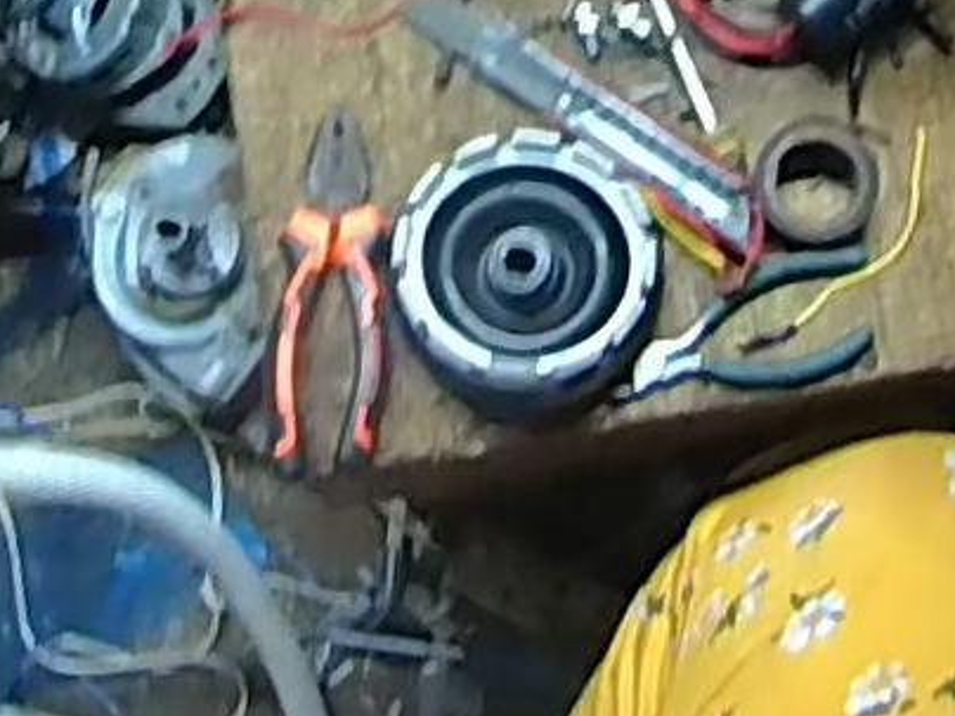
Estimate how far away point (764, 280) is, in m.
0.59
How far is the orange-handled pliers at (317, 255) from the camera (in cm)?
60.8
